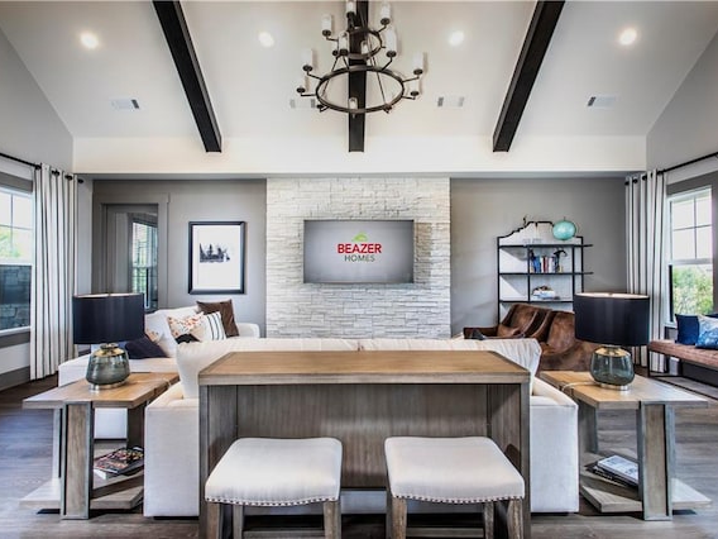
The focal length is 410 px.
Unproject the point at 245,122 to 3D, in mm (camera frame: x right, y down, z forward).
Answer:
(-1453, -1888, 5254)

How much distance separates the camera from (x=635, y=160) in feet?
18.3

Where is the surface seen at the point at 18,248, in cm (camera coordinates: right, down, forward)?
(-397, -24, 473)

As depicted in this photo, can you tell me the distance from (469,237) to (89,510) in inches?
206

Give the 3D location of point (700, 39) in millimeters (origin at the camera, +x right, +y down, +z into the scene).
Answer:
(3678, -2471, 4508)

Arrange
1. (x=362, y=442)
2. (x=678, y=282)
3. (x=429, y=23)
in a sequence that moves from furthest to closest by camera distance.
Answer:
1. (x=678, y=282)
2. (x=429, y=23)
3. (x=362, y=442)

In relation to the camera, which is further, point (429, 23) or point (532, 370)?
point (429, 23)

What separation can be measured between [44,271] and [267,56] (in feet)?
11.8

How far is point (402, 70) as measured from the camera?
15.3ft

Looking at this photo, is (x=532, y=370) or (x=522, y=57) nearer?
(x=532, y=370)

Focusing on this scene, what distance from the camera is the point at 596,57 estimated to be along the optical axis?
4.57 metres

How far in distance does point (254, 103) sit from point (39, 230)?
9.65 feet

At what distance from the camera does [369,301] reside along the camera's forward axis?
579 cm

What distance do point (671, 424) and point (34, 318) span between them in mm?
5873

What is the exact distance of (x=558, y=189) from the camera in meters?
6.03

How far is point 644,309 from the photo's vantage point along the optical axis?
2.20 meters

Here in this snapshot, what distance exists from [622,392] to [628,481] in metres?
0.52

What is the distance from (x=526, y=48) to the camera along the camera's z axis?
14.0ft

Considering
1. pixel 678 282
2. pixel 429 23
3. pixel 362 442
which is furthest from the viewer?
pixel 678 282

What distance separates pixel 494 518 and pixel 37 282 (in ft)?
17.2

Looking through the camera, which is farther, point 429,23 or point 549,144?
point 549,144

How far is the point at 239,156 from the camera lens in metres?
5.47

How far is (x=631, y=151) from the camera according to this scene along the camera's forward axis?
18.3 feet
